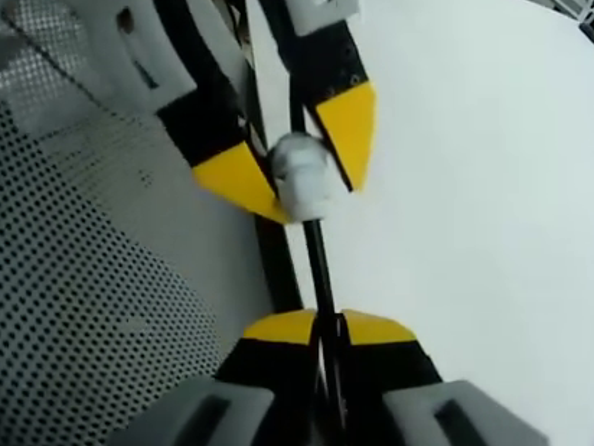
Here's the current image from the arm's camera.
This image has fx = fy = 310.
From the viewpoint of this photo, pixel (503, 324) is 0.198 m away.
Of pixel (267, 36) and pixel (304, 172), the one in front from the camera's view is pixel (304, 172).
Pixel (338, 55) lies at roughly 0.078 m from the camera.
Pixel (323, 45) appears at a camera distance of 0.076 m.
